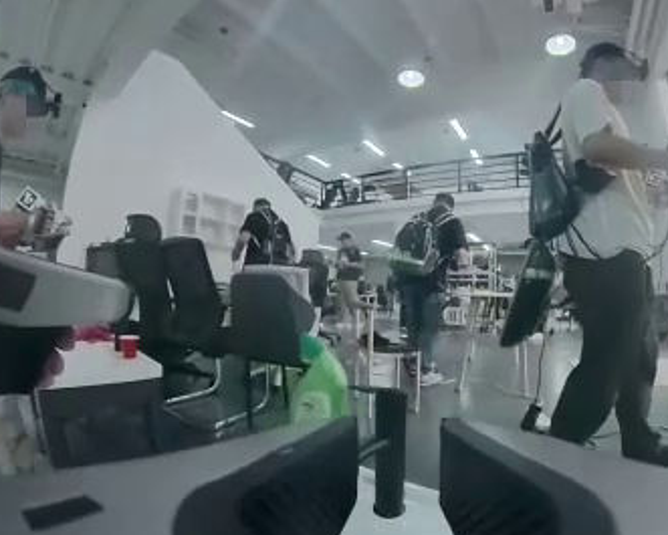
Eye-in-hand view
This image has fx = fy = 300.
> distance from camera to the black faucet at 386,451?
34.6 cm
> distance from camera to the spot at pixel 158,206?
350.3 cm
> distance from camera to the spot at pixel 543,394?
176.1 cm
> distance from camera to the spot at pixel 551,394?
173.0 cm
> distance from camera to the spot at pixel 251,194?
459.6 cm
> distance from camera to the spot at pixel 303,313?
134.8 cm
